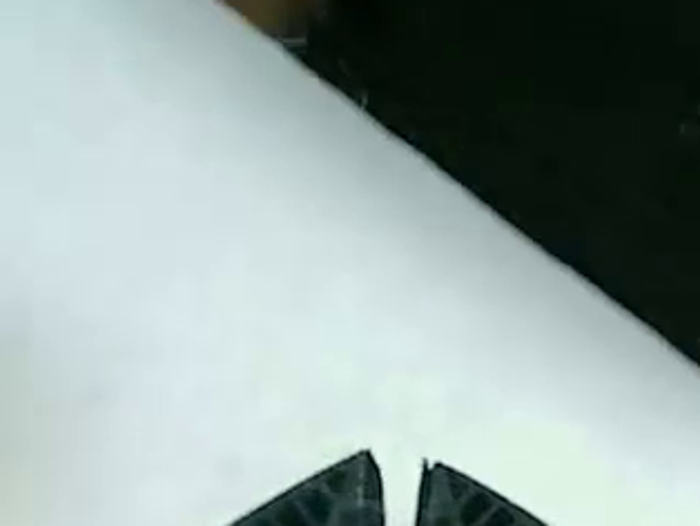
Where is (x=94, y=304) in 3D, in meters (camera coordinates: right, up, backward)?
(-0.084, -0.014, -0.345)

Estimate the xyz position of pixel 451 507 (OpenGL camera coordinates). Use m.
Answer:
(0.012, -0.030, -0.121)

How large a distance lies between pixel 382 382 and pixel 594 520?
96 mm

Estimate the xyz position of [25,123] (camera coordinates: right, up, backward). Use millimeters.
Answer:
(-116, 50, -381)

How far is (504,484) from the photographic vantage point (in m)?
0.360

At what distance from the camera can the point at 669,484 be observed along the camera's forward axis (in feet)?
1.285

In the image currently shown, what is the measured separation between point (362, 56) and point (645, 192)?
0.197 metres

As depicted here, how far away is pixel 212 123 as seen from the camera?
416 millimetres

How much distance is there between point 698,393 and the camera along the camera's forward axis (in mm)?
429

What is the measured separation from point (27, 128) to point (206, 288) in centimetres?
8.7

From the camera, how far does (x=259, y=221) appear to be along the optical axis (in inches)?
15.49

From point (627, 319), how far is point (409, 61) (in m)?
0.255

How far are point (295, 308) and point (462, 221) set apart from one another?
100 millimetres

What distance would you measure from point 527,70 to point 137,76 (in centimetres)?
25.2

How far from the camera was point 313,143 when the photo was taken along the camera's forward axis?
0.431 metres

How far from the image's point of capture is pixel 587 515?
0.366 meters

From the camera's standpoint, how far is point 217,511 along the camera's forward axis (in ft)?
1.031

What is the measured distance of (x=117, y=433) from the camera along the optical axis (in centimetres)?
31.9

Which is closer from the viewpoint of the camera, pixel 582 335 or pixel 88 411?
pixel 88 411
